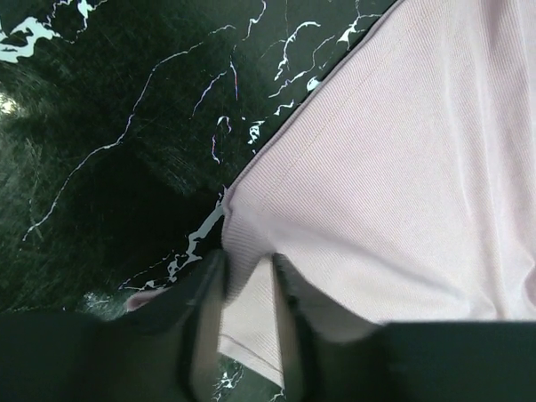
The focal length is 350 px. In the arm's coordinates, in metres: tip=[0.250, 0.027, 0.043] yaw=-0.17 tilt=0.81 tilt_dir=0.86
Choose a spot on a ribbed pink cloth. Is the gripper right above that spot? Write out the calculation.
Ribbed pink cloth: at (395, 187)
Going straight down, the gripper lands at: (218, 242)
Error right in the image ≈ 0.129 m
Error up in the image ≈ 0.023 m
Image right, in the arm's axes = (cos(yaw), sin(yaw)) = (cos(-0.17), sin(-0.17)) = (0.986, -0.169)
Image up, in the arm's axes = (-sin(yaw), cos(yaw)) = (0.169, 0.986)
Move = error right × image right + error up × image up = 0.129 × (0.986, -0.169) + 0.023 × (0.169, 0.986) = (0.131, 0.001) m
Goal = tip + move = (0.250, 0.027) + (0.131, 0.001) = (0.381, 0.028) m
Distance to move = √(0.131² + 0.001²) = 0.131 m
Lined up (within 0.02 m)? 0.131 ≥ 0.02, so no
